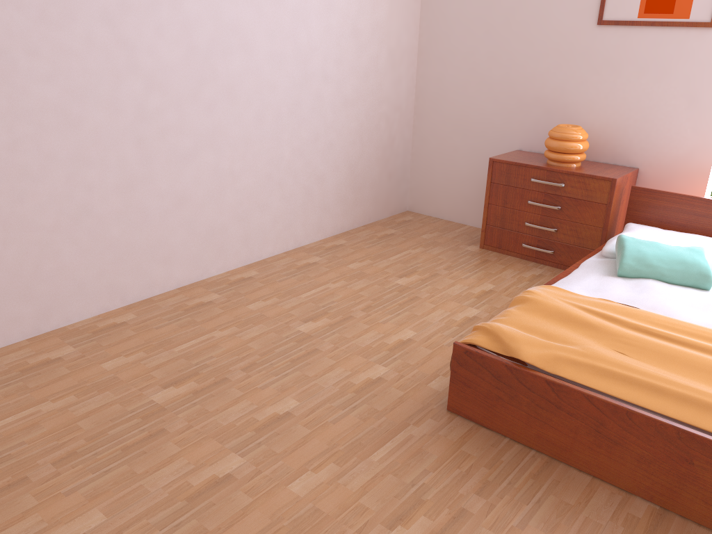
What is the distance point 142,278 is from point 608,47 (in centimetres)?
304

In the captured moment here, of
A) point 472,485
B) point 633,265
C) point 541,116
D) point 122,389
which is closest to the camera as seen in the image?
point 472,485

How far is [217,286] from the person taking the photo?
3.45 m

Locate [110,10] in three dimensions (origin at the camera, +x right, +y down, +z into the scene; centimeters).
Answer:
(-109, -114, 274)

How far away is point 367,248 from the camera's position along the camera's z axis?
4.13 metres

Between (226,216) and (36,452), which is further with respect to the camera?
(226,216)

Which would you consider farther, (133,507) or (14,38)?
(14,38)

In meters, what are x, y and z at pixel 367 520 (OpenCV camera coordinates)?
(0.03, 0.76, 1.85)

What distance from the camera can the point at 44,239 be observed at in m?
2.77

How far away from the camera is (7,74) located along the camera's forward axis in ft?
8.16

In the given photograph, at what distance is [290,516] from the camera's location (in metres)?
1.85

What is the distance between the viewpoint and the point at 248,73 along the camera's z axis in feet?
11.2

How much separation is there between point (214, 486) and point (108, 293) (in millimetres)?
1490

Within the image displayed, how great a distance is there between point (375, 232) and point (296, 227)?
0.68 m

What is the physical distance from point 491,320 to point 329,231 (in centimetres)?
205

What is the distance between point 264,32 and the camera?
3.44m

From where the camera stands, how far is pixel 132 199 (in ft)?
10.0

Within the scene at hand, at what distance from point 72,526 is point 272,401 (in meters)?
0.83

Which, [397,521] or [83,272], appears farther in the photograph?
[83,272]

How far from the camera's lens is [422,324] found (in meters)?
3.09

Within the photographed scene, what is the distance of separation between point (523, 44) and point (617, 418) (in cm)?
289

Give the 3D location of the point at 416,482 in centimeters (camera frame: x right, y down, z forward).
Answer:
(20, 70, 201)

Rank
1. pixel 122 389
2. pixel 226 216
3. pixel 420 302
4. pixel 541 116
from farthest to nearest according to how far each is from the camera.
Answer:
1. pixel 541 116
2. pixel 226 216
3. pixel 420 302
4. pixel 122 389
